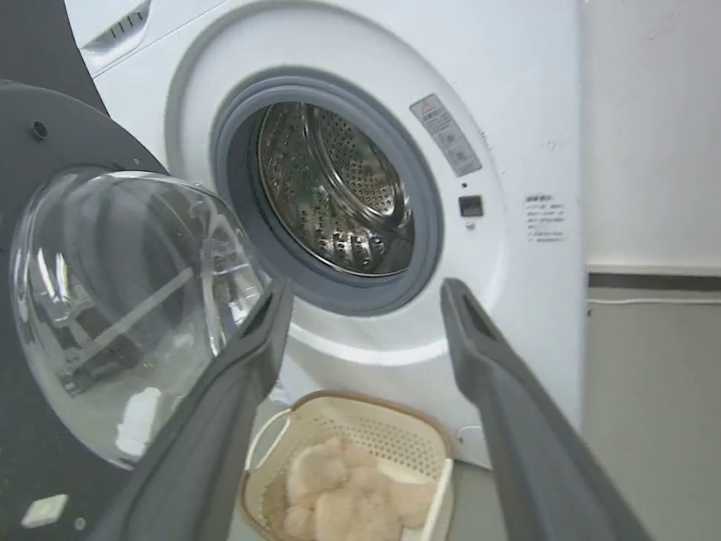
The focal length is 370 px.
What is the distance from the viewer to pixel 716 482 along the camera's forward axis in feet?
1.691

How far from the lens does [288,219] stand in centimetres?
63.9

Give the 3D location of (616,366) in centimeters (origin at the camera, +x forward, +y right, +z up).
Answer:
(72.5, 50.3, -18.9)

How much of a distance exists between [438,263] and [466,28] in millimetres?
239

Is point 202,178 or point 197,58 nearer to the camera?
point 197,58

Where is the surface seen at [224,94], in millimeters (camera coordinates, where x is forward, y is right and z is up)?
(447, -167, 216)

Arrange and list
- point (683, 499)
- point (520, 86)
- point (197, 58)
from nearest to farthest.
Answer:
point (520, 86) → point (197, 58) → point (683, 499)

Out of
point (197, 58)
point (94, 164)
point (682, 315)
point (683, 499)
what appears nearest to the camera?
point (94, 164)

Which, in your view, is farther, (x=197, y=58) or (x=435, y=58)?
(x=197, y=58)

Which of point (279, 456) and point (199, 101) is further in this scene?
point (279, 456)

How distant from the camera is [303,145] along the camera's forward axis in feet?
2.123

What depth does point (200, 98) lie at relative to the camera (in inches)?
18.46

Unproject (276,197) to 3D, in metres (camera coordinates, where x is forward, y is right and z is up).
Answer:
(0.622, -0.141, 0.124)

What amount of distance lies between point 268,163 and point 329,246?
17.2 cm

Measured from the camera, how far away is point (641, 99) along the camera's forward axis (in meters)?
0.671

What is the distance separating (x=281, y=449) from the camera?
0.634 metres

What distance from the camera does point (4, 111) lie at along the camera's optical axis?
262mm

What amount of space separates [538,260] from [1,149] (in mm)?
446

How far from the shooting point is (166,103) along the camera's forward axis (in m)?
0.476

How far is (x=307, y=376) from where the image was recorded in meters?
0.705

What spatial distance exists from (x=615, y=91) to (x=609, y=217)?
267 millimetres

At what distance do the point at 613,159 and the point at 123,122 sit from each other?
2.933 ft

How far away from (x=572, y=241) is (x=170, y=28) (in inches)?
19.25
